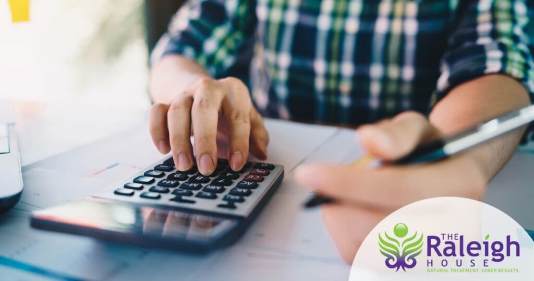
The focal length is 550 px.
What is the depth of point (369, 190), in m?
0.300
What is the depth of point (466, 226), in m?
0.328
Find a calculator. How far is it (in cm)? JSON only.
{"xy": [170, 208], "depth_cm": 35.1}
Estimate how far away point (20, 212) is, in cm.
37.9
